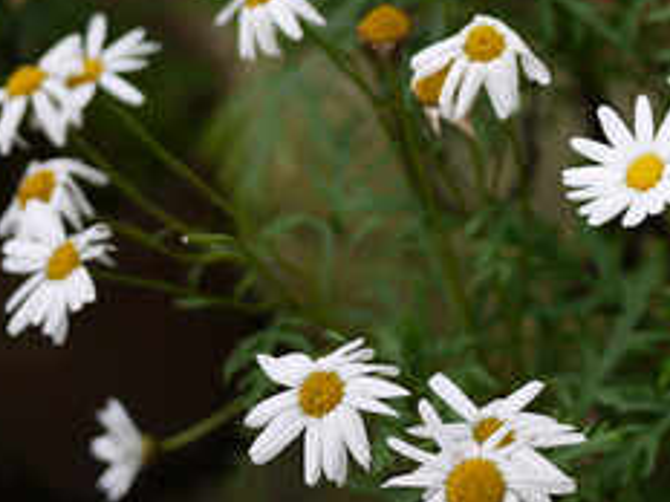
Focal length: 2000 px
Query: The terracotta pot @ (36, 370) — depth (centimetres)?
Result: 66.2 cm
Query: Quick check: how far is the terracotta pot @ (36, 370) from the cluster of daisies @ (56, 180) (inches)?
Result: 9.3 in
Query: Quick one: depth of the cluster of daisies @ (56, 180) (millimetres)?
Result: 450 mm
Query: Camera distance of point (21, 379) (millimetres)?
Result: 665 mm
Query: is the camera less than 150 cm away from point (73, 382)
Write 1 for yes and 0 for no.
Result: 1
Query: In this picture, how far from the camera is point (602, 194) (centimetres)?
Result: 40.7 cm
